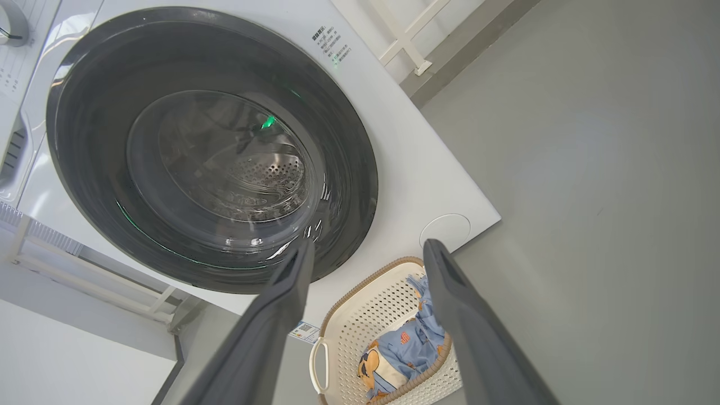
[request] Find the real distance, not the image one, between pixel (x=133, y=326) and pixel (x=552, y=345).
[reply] 72.4in
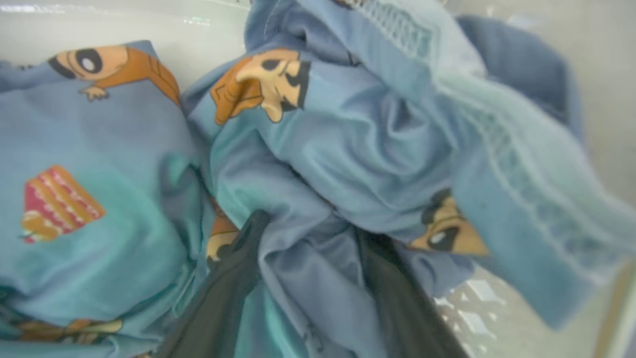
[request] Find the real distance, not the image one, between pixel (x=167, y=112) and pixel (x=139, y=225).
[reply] 2.0in
